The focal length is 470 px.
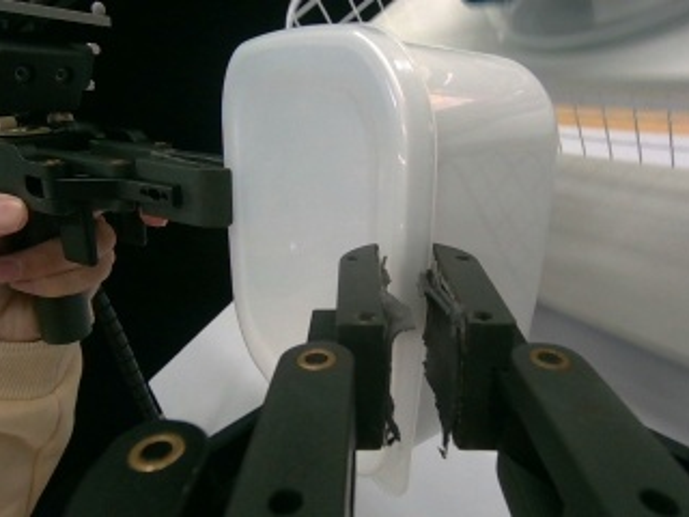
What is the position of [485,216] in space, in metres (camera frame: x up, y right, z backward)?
(0.013, 0.044, -0.144)

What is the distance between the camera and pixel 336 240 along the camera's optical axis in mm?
154

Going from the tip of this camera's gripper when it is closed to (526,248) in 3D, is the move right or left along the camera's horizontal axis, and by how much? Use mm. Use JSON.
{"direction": "right", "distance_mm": 52}

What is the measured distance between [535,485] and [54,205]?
18.4 centimetres

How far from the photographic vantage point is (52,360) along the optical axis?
11.03 inches

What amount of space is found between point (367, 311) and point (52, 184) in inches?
5.98

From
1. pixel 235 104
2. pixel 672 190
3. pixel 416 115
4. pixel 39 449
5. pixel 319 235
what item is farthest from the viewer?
pixel 672 190

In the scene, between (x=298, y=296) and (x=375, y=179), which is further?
(x=298, y=296)

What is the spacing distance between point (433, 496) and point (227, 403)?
235mm

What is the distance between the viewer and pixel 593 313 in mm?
314

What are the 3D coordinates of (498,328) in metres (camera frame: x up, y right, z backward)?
(-0.011, 0.024, -0.073)

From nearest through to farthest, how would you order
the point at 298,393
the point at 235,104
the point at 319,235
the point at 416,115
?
1. the point at 298,393
2. the point at 416,115
3. the point at 319,235
4. the point at 235,104

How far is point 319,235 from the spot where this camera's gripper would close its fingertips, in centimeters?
5.8

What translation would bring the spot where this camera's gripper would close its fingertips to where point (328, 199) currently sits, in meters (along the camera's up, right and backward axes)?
(0.026, -0.019, -0.040)

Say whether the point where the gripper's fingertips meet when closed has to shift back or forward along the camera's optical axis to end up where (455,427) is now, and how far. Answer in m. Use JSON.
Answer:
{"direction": "back", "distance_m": 0.033}

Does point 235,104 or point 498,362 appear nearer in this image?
point 498,362

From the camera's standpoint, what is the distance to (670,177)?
0.36 metres

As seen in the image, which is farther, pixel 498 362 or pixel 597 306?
pixel 597 306

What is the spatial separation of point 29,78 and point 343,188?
17.5 centimetres

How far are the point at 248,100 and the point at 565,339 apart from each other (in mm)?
270

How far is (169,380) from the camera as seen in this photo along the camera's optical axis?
1.757 ft

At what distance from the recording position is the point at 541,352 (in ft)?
0.23

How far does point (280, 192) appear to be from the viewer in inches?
6.95

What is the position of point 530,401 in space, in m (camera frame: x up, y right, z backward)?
(-0.019, 0.025, -0.061)

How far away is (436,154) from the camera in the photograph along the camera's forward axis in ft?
0.35

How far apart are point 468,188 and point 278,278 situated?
0.09 m

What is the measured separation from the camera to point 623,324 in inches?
11.76
